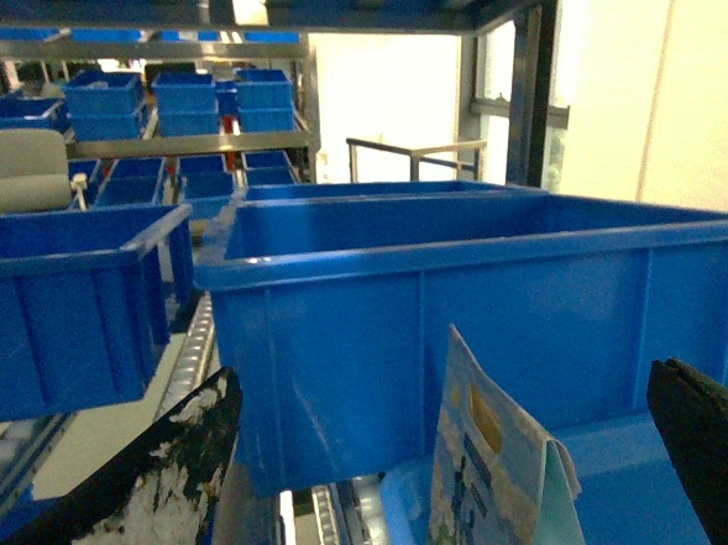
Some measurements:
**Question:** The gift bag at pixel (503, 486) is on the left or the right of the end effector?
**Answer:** That's right.

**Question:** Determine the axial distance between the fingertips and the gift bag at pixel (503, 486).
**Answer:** 59 millimetres ahead.

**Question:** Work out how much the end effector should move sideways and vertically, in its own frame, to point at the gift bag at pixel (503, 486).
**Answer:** It's 33 millimetres to the right and 116 millimetres down in the gripper's frame.

